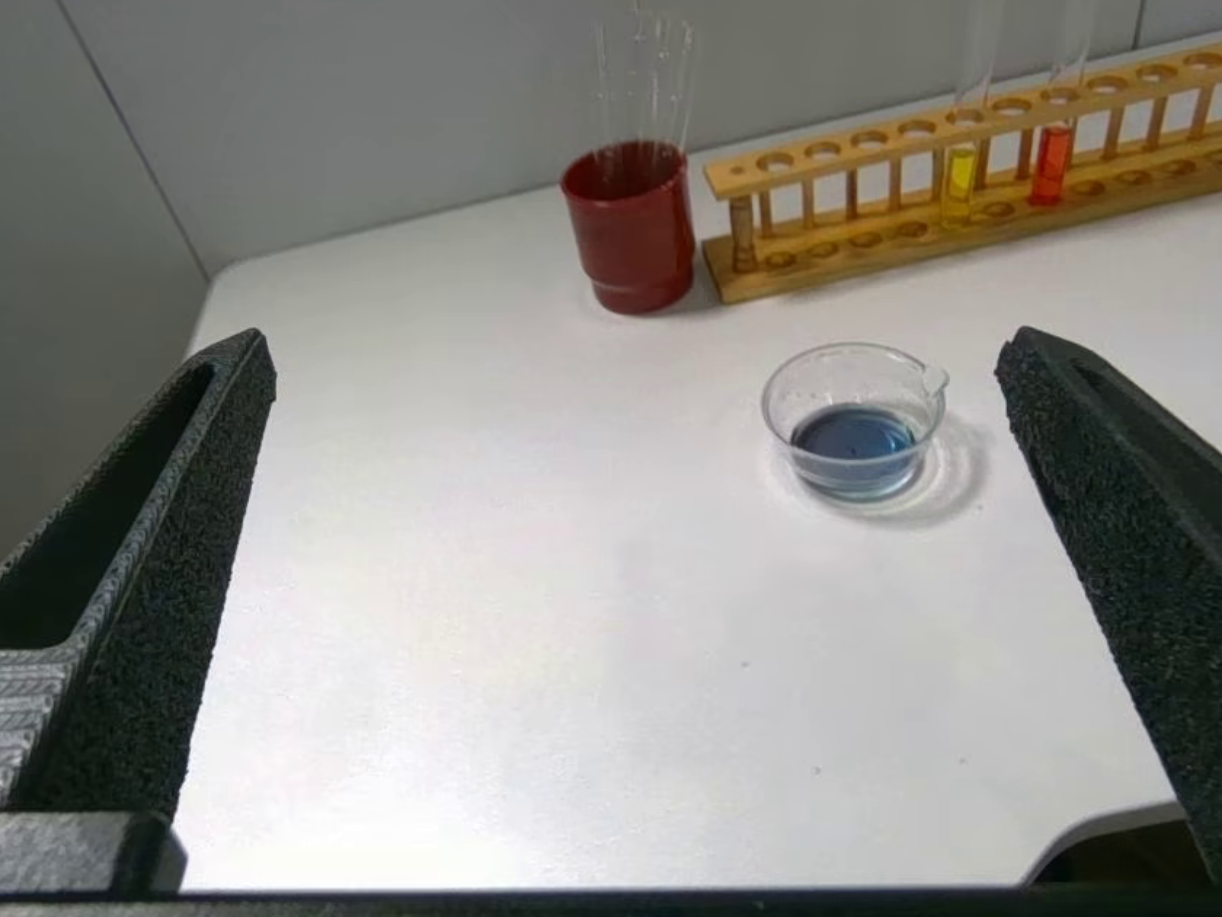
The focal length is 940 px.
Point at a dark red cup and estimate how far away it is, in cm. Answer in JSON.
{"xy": [613, 176], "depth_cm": 62.6}
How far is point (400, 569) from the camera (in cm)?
50.1
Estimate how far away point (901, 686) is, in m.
0.391
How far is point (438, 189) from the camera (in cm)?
79.6
